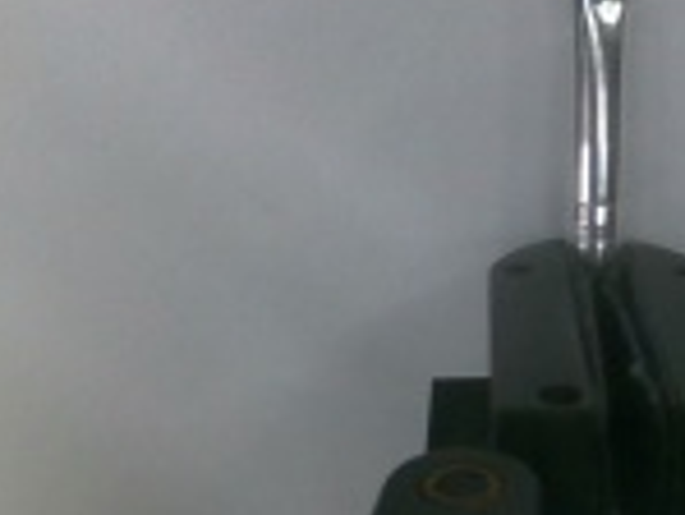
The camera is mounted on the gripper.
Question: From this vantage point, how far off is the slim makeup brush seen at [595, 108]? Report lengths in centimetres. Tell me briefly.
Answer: It's 10.2 cm away.

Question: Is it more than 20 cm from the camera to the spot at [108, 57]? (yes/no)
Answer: no

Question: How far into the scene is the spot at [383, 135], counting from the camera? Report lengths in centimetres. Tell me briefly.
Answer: Around 10.8 cm.

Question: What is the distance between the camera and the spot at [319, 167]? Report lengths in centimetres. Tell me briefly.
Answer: It's 11.1 cm away.

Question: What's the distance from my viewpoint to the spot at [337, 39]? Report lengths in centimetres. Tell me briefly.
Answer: It's 10.7 cm away.

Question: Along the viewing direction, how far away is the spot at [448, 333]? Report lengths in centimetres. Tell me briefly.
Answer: About 11.2 cm.

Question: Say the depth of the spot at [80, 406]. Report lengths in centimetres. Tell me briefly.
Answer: Approximately 12.4 cm.

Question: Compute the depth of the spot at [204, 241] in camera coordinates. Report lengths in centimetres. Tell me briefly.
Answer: Estimated at 11.6 cm.

